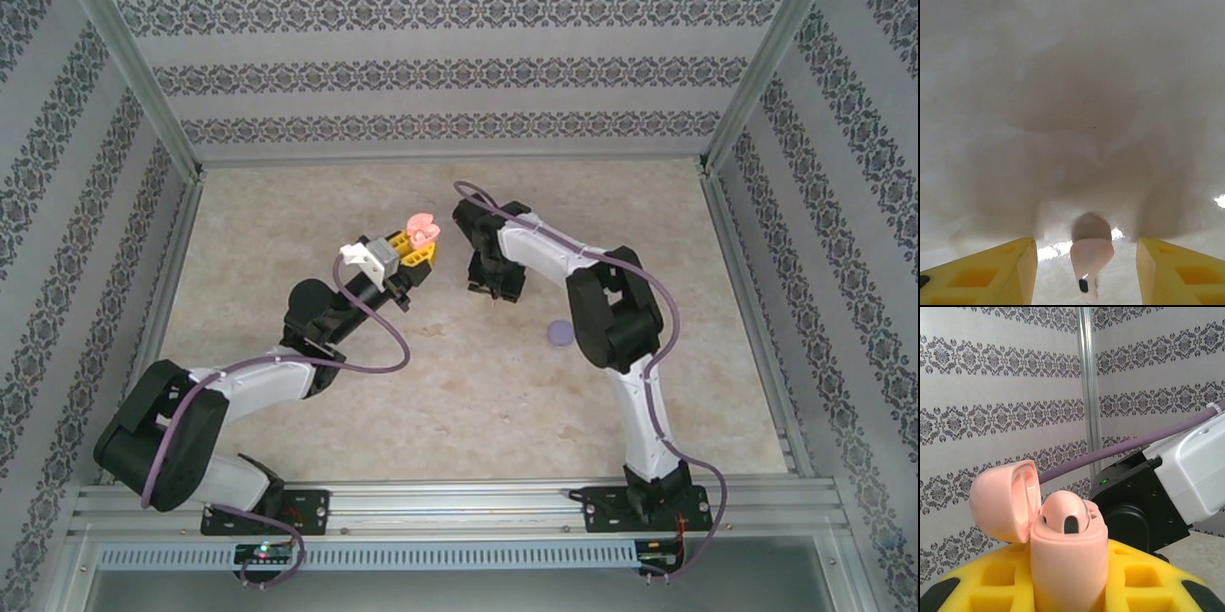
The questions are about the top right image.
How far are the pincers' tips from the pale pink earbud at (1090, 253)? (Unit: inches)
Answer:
about 0.1 in
